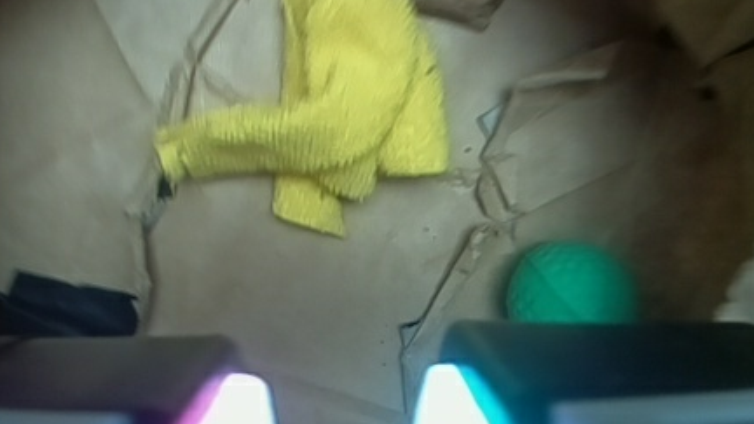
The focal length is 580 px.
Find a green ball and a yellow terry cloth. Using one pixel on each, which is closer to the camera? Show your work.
Green ball: pixel (566, 283), depth ≈ 18.4 cm
Yellow terry cloth: pixel (356, 117), depth ≈ 15.3 cm
Depths: 15.3 < 18.4
Answer: yellow terry cloth
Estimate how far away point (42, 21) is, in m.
0.19
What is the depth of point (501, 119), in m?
0.19
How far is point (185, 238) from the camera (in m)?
0.20
